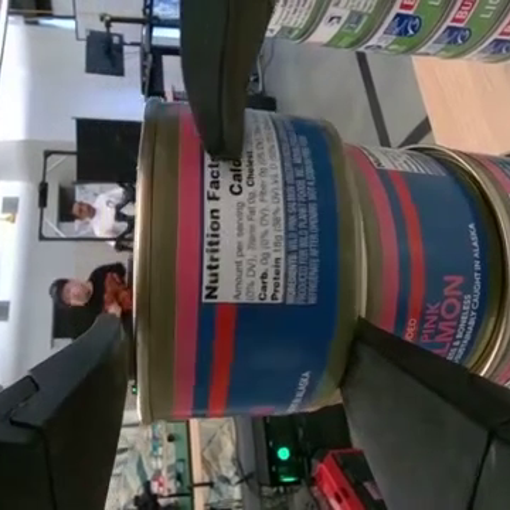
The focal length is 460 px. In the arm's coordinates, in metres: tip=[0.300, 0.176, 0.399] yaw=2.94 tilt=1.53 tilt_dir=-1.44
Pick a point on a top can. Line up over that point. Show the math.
Top can: at (242, 262)
Going straight down, the gripper lands at: (496, 358)
Error right in the picture ≈ 0.025 m (measured in the arm's xy plane; from this camera angle, the point appears left of the landing spot)
Error up in the picture ≈ -0.001 m
Picture right, in the arm's axes = (cos(yaw), sin(yaw)) = (cos(2.94), sin(2.94)) = (-0.980, 0.200)
Picture up, in the arm's axes = (-sin(yaw), cos(yaw)) = (-0.200, -0.980)
Move = error right * picture right + error up * picture up = 0.025 * (-0.980, 0.200) + (-0.001) * (-0.200, -0.980) = (-0.024, 0.006) m
Goal = tip + move = (0.300, 0.176) + (-0.024, 0.006) = (0.276, 0.182) m
Distance to move = sqrt((-0.024)^2 + 0.006^2) = 0.025 m
Lined up already (within 0.02 m)? 0.025 >= 0.02, so no
